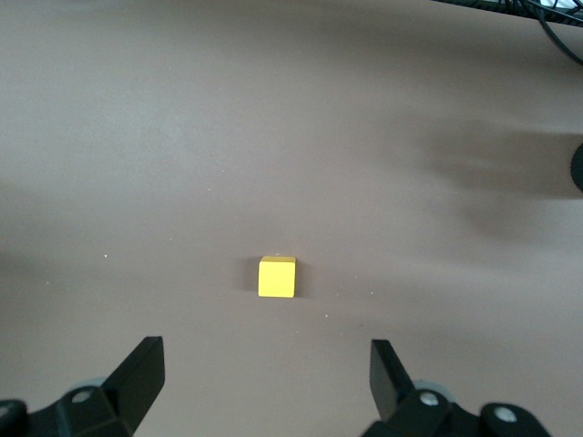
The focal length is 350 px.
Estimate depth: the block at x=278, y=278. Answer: Its depth is about 0.487 m.
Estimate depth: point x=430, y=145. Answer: Its depth is about 0.522 m.
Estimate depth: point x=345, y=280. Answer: Its depth is about 0.538 m.
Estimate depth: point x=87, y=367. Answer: Its depth is about 0.553 m.
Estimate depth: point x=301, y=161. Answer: Its depth is about 0.526 m.
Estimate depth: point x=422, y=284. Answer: Its depth is about 0.537 m.
